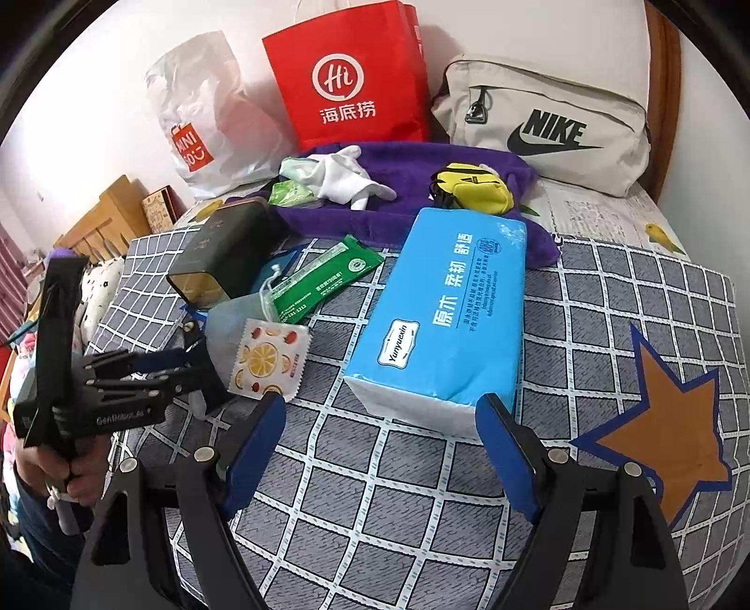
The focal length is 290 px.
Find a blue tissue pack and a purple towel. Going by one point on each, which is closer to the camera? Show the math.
Blue tissue pack: at (438, 344), depth ≈ 14.2 cm
Purple towel: at (402, 166), depth ≈ 38.7 cm
Comparison: 14.2 < 38.7
Closer to the camera: blue tissue pack
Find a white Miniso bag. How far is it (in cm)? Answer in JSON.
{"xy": [228, 145], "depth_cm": 37.2}
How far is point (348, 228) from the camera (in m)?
0.282
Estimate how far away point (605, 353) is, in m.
0.175
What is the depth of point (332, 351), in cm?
22.3
